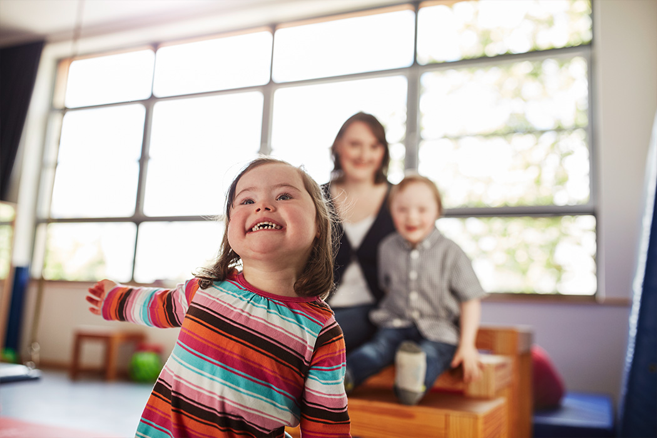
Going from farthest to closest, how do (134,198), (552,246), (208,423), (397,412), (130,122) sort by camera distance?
(134,198) → (552,246) → (130,122) → (397,412) → (208,423)

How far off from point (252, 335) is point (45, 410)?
6.33 ft

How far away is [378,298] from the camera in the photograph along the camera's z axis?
1303 mm

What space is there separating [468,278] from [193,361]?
0.79 meters

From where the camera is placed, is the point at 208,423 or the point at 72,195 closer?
the point at 208,423

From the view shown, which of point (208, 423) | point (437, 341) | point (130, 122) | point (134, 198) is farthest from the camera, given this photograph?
point (134, 198)

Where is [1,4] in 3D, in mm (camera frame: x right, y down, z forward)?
(-415, -273, 640)

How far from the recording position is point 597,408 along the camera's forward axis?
1.90 m

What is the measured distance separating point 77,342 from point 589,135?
10.7 ft

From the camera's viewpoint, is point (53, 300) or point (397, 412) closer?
point (397, 412)

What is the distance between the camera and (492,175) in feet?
9.55

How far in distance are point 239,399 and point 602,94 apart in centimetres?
283

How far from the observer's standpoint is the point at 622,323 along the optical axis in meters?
2.51

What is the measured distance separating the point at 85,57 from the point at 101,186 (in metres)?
2.21

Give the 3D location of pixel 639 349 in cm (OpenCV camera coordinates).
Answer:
(81, 34, 131)

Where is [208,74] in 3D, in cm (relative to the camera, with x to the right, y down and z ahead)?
(-42, -50, 175)

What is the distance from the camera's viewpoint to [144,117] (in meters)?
2.08

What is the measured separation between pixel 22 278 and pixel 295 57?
2566mm

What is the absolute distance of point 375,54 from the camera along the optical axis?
10.8ft

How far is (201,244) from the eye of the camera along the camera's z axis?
1.75m

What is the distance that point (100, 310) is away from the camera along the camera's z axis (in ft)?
1.99

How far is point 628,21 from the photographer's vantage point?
831mm

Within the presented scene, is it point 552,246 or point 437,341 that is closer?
point 437,341
